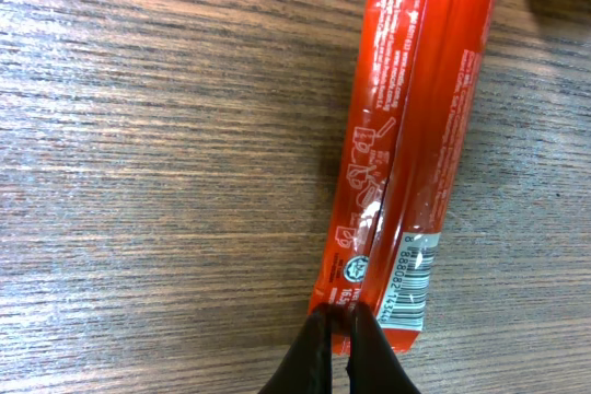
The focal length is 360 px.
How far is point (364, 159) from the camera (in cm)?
8.3
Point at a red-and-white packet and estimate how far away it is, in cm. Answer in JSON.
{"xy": [410, 109], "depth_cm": 8.1}
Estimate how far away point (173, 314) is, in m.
0.09
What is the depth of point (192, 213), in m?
0.08
